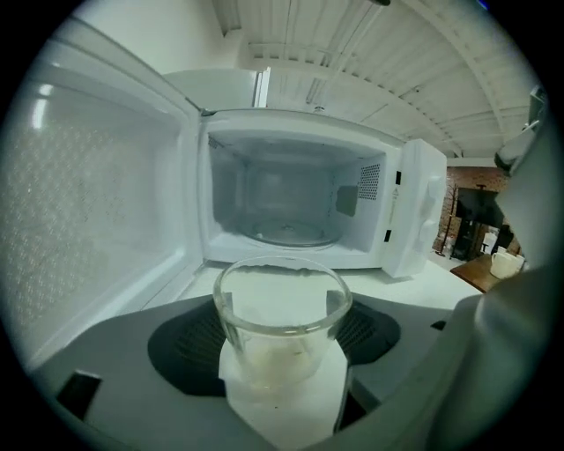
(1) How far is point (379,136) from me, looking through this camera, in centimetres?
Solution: Approximately 16 centimetres.
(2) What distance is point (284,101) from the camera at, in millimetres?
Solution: Looks like 2350 millimetres.
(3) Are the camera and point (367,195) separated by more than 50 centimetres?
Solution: no
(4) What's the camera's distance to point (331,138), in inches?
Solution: It's about 7 inches away.
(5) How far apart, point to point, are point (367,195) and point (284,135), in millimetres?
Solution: My estimate is 189 millimetres.
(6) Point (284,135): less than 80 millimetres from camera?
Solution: no
